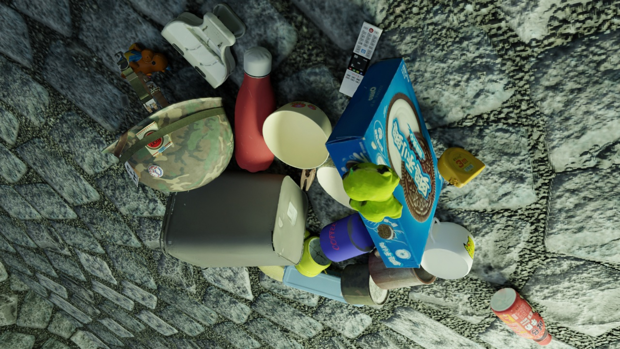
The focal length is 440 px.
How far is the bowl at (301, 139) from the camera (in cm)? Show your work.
Opposite edges: (262, 132), (331, 132)
True span: about 11.6 cm
Span in the image = 331 - 262 = 69 px
Distance from the camera = focal length * true span / span in the image = 440 * 11.6 / 69 = 74.0 cm
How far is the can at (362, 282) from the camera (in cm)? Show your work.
Opposite edges: (341, 290), (388, 290)
True span: about 10.4 cm
Span in the image = 388 - 341 = 47 px
Distance from the camera = focal length * true span / span in the image = 440 * 10.4 / 47 = 97.4 cm
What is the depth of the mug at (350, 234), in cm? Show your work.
Opposite edges: (322, 250), (367, 231)
True span: about 10.1 cm
Span in the image = sqrt((367 - 322)^2 + (250 - 231)^2) = 49 px
Distance from the camera = focal length * true span / span in the image = 440 * 10.1 / 49 = 90.7 cm
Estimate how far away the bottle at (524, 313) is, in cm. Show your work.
Opposite edges: (495, 293), (549, 343)
True span: about 14.5 cm
Span in the image = sqrt((549 - 495)^2 + (343 - 293)^2) = 74 px
Distance from the camera = focal length * true span / span in the image = 440 * 14.5 / 74 = 86.2 cm
